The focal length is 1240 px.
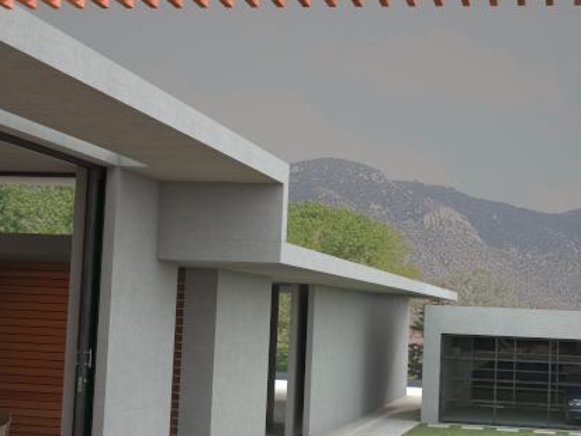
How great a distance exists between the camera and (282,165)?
14268 mm

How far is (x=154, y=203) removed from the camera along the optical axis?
1451 cm

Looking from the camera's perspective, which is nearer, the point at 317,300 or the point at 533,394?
the point at 317,300

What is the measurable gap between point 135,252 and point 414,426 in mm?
15569

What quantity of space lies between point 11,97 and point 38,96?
246 millimetres

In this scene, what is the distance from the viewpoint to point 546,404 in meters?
29.0

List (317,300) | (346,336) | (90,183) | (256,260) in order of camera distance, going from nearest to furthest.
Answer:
(90,183) → (256,260) → (317,300) → (346,336)

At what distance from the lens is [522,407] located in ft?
95.5

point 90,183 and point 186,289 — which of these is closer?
point 90,183

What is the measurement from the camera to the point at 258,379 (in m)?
19.8

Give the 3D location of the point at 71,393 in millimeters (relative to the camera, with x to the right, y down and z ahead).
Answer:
(-2321, 1852, 13218)

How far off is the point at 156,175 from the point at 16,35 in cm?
680

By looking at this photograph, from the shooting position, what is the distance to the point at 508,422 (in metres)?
29.2

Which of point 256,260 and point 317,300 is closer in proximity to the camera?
point 256,260

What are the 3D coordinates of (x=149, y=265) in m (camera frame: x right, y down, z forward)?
(-1.63, 0.54, 14.43)

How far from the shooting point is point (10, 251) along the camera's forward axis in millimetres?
15036

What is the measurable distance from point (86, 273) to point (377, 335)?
793 inches

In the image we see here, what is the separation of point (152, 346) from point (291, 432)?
9973 mm

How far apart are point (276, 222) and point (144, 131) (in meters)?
4.02

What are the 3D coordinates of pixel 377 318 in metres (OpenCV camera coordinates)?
(2.28, 2.63, 32.53)

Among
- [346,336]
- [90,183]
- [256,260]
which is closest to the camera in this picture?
[90,183]

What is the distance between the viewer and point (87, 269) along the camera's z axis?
43.1 feet

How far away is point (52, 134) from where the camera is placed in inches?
456
